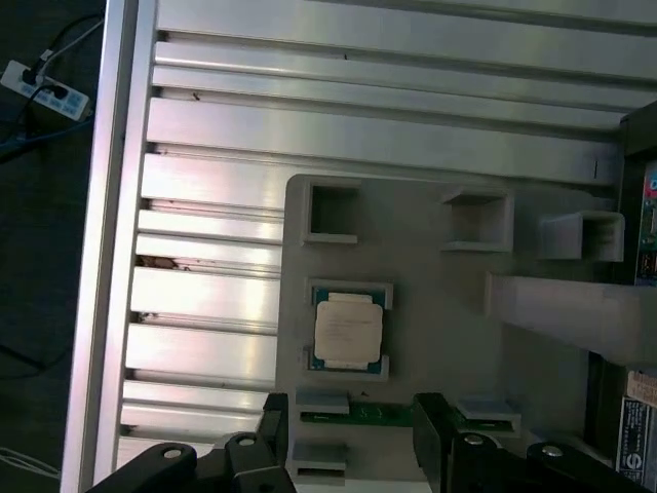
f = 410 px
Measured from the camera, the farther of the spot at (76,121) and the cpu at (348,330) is the spot at (76,121).
